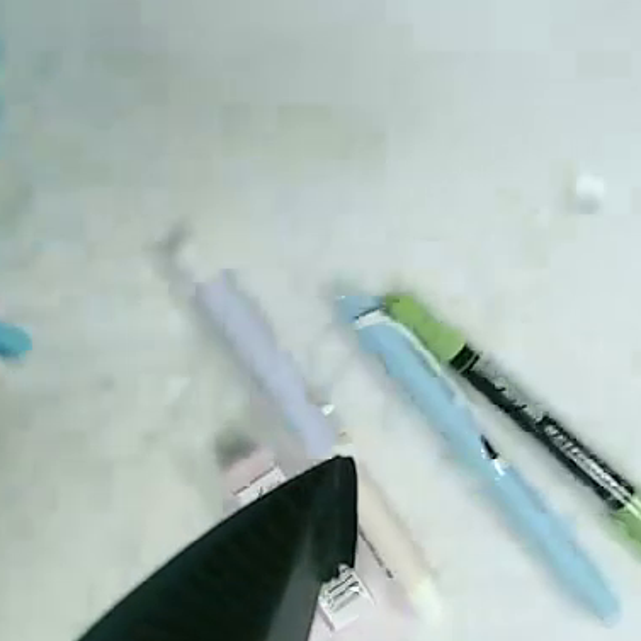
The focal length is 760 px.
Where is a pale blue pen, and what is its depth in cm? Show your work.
Pixel: (546, 534)
Edges: (347, 293), (615, 617)
Apparent span = sqrt((615 - 347)^2 + (617 - 293)^2) = 420 px
Physical span: about 13.6 cm
Depth = focal length * physical span / apparent span = 760 * 13.6 / 420 = 24.6 cm
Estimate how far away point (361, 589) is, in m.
0.24
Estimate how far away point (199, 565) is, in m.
0.11
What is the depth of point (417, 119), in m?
0.24
